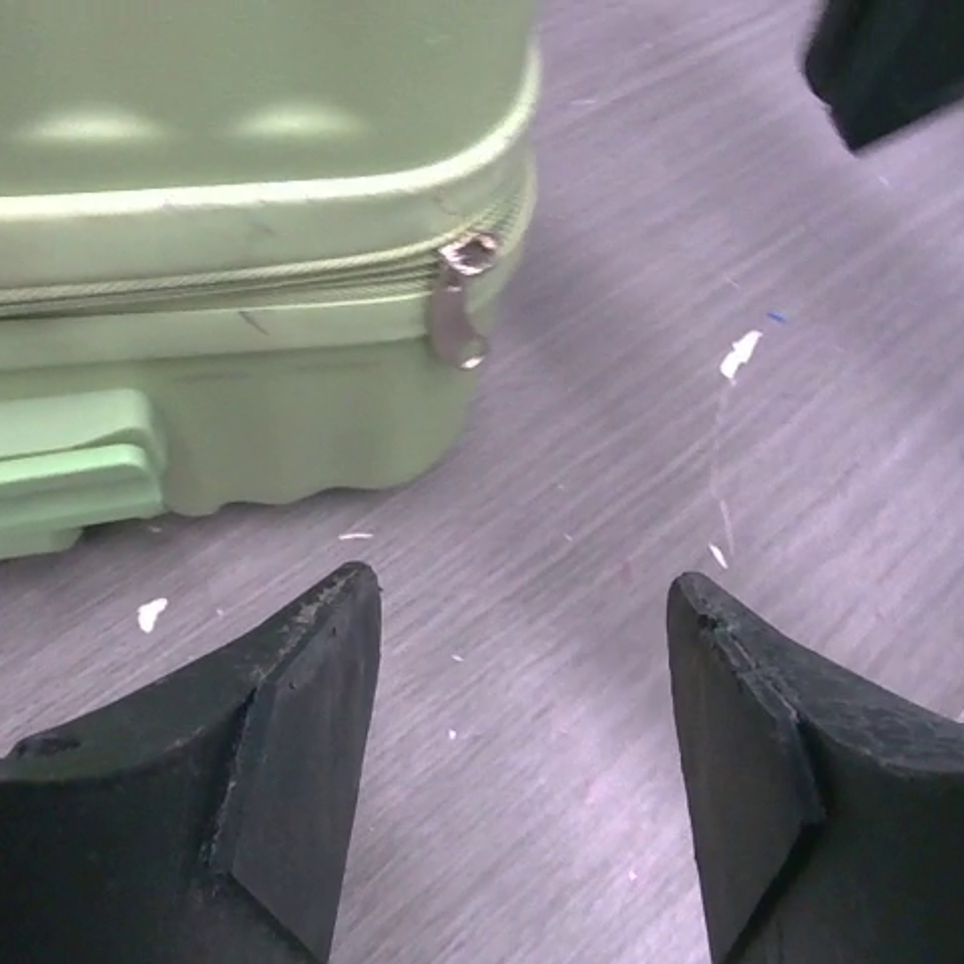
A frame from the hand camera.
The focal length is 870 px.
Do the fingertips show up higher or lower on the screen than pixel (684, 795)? Higher
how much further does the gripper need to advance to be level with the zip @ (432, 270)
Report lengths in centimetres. 6.5
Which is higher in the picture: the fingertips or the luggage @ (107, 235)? The luggage @ (107, 235)
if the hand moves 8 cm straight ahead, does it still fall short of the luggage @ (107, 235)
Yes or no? No
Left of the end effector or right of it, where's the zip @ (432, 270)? left
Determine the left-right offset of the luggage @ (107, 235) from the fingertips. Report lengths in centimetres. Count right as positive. -6.9
